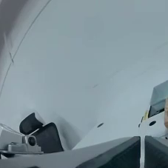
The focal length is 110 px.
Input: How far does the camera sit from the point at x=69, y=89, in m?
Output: 1.147 m
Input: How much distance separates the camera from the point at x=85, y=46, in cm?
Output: 94.2 cm
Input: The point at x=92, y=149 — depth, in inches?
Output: 3.3 in
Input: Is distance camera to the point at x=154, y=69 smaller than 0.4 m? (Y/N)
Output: N
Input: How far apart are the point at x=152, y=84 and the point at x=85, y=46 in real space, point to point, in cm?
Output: 61.9 cm
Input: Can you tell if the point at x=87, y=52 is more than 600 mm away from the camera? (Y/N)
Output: Y
